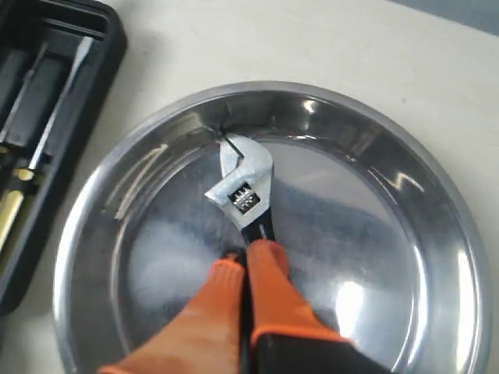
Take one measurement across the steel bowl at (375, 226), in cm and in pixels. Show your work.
True size: about 23.2 cm
Edges: (66, 227), (475, 228)
Size in pixels = sqrt((475 - 66)^2 + (228 - 227)^2) = 409 px
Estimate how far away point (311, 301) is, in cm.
23.6
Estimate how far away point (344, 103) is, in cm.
22.9
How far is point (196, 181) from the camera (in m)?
0.254
